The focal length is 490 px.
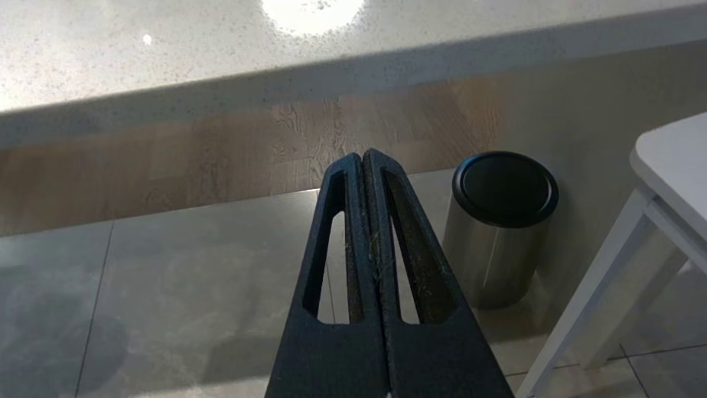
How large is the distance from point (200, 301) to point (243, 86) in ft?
2.853

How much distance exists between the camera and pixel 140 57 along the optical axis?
1.364 feet

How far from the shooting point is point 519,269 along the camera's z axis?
1038 millimetres

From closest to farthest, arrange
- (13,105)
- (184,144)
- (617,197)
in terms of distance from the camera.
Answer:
(13,105)
(617,197)
(184,144)

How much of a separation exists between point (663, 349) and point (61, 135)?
3.747ft

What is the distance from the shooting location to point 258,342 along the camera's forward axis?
108.1cm

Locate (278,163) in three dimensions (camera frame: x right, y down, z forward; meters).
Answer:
(-0.221, -0.101, 1.422)

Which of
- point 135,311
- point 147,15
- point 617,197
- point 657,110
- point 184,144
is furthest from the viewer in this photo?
point 184,144

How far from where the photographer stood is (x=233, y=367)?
105.1 cm

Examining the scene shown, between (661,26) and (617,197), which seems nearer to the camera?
(661,26)

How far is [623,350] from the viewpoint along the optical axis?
1.041 meters

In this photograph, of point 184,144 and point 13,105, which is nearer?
point 13,105

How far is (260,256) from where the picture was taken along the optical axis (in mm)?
1219

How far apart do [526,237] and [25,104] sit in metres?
0.839

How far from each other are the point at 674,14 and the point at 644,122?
13.81 inches

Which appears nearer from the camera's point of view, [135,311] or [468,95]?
[135,311]

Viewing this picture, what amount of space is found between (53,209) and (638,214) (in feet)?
4.733

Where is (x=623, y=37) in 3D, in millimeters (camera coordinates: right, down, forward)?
(226, -137, 426)

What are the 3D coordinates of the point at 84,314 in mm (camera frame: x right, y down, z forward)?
(-653, 280, 1153)

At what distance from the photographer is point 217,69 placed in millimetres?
395

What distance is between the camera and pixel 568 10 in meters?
0.418

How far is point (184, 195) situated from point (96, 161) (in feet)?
1.166

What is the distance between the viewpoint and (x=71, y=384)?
1.048 m
